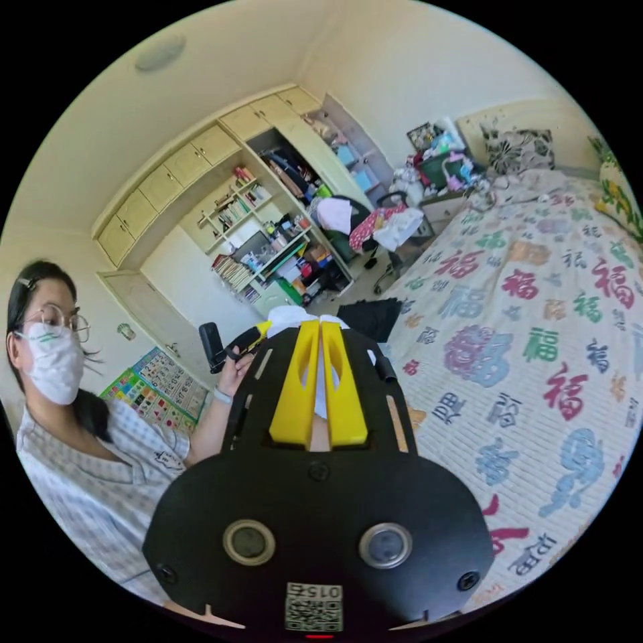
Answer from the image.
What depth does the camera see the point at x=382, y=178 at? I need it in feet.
6.5 feet
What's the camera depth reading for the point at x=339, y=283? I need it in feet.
7.4 feet
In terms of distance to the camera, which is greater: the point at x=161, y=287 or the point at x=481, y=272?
the point at x=161, y=287
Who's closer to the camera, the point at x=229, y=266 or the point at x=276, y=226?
the point at x=229, y=266
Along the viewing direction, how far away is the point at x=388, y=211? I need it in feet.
4.4 feet
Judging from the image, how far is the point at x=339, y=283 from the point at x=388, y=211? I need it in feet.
3.5 feet
